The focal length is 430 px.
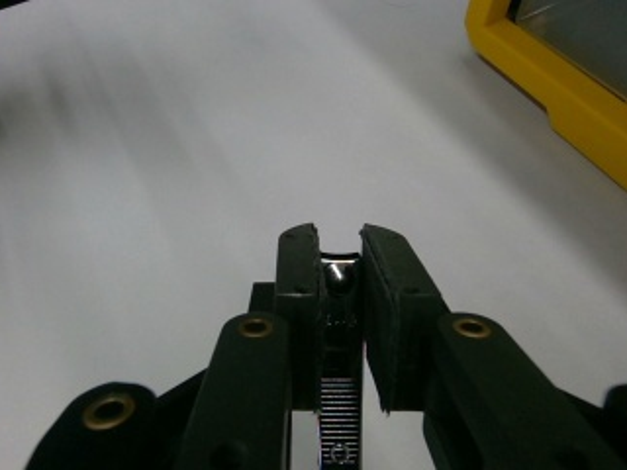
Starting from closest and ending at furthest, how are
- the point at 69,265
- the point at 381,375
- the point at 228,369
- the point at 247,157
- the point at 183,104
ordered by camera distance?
the point at 228,369, the point at 381,375, the point at 69,265, the point at 247,157, the point at 183,104

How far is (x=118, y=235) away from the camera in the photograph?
0.208 meters

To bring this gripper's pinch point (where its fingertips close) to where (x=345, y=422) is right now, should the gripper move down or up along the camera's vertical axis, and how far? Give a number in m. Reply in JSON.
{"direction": "down", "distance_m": 0.027}

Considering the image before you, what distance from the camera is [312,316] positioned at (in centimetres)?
7.6

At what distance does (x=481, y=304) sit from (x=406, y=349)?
0.116 metres

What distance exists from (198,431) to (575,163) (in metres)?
0.221

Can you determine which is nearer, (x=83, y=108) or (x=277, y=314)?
(x=277, y=314)

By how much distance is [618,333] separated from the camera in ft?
0.553

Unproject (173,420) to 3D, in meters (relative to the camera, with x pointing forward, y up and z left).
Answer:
(0.062, -0.027, 0.021)

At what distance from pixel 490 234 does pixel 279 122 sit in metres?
0.126

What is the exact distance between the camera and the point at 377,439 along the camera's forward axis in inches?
6.13

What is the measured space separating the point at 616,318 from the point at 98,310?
218 millimetres

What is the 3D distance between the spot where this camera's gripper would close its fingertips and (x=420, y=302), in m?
0.040

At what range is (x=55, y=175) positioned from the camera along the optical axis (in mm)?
230

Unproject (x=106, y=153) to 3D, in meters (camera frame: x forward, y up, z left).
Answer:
(0.235, 0.046, 0.116)

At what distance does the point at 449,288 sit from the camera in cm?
18.3

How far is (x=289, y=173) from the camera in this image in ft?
0.721

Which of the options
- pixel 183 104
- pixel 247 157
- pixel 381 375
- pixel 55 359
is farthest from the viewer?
pixel 183 104

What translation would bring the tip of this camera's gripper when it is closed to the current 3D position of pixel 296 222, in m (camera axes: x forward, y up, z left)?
(0.092, 0.015, 0.014)

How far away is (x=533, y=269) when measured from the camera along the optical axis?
184 mm

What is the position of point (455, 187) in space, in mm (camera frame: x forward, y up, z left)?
(208, 23, -69)

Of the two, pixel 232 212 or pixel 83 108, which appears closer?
pixel 232 212

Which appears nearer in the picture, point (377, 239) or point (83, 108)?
point (377, 239)

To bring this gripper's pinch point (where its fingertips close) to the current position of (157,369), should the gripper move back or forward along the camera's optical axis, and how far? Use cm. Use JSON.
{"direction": "forward", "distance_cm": 6.1}

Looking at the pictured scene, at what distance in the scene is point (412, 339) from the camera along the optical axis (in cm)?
7.5

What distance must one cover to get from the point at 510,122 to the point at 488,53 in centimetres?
4.2

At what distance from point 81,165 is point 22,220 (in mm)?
42
